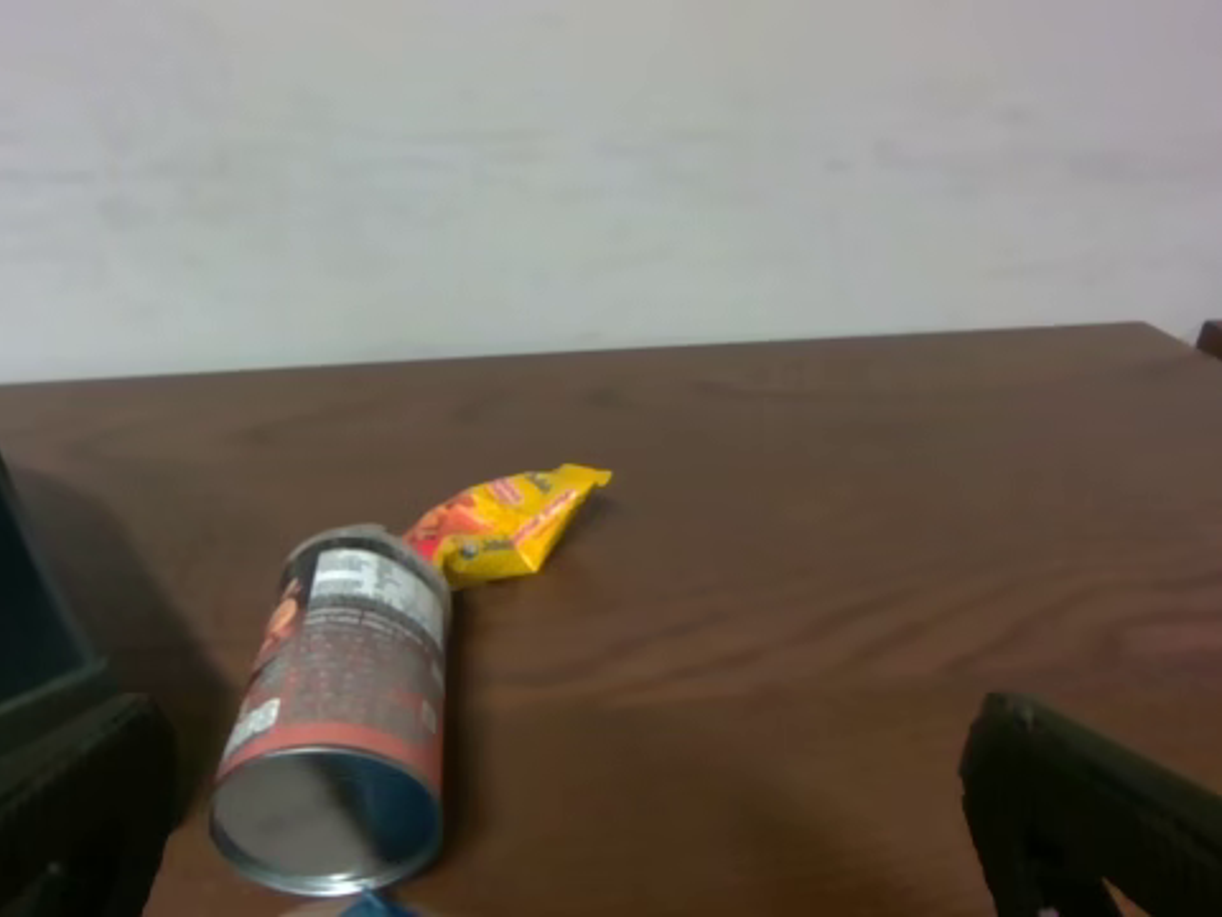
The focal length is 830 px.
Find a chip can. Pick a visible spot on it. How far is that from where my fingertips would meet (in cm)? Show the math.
Where the fingertips would meet: at (555, 758), depth ≈ 9.5 cm
Chip can: at (324, 811), depth ≈ 23.2 cm
Forward = object depth - fingertip depth = 23.2 - 9.5 = 13.7 cm
Right of the fingertips ≈ -6.6 cm
Down from the fingertips ≈ 6.6 cm
Straight-line distance = sqrt(forward^2 + right^2 + down^2) = sqrt(13.7^2 + (-6.6)^2 + 6.6^2) = 16.6 cm
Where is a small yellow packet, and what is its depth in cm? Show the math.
Pixel: (490, 533)
Opposite edges: (500, 478), (524, 575)
Span in pixels = sqrt((524 - 500)^2 + (575 - 478)^2) = 100 px
Physical span ≈ 4.9 cm
Depth = focal length * physical span / span in pixels = 830 * 4.9 / 100 = 40.7 cm
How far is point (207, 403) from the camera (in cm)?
55.0
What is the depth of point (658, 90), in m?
0.523
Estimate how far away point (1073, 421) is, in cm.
51.1
